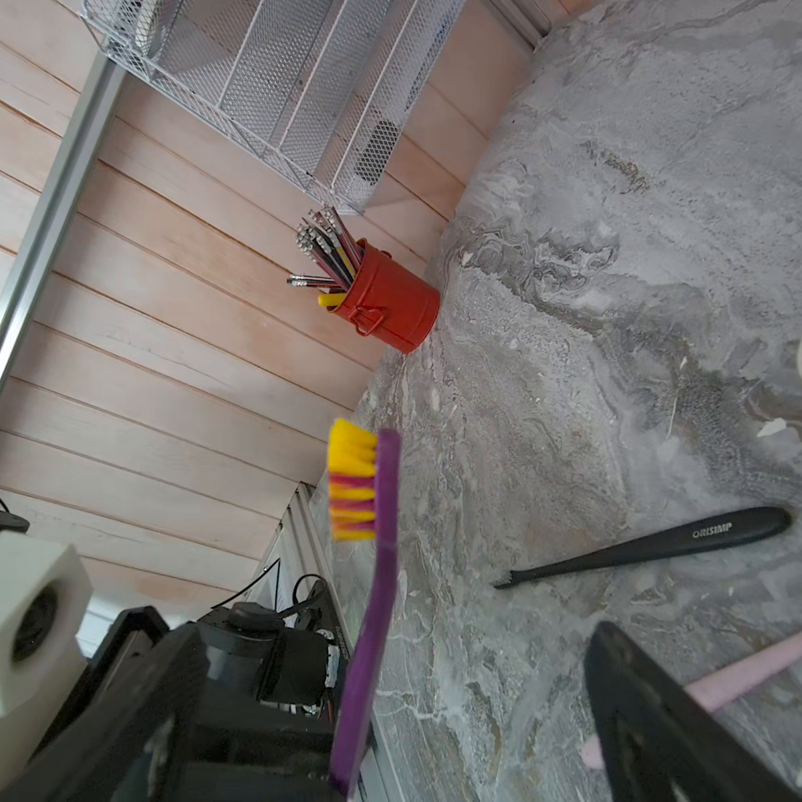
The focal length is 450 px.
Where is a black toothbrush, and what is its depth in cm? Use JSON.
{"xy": [738, 527], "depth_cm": 22.1}
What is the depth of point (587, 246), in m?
0.394
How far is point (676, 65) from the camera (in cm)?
38.0
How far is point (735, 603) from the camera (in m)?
0.218
